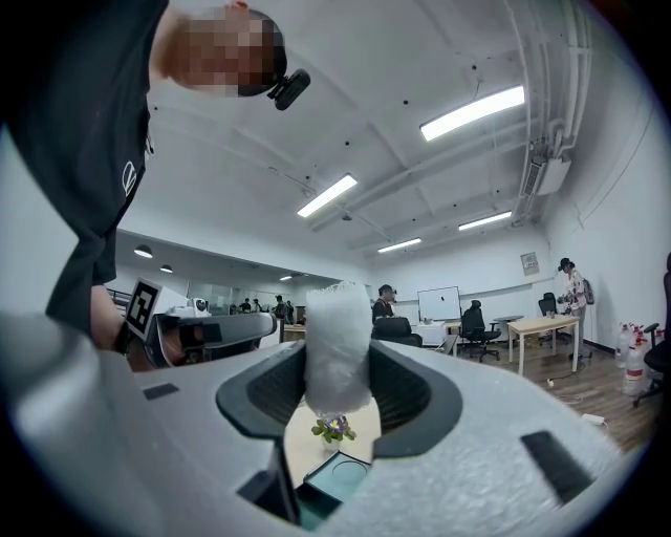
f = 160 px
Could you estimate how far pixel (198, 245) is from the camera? 251.7 cm from the camera.
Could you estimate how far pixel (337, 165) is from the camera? 261.9 cm from the camera.
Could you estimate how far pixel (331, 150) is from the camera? 233.0 cm from the camera.
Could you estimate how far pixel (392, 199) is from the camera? 335.5 cm from the camera.
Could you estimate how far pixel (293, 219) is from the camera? 415.5 cm from the camera.
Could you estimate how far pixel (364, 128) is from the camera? 192.8 cm from the camera.
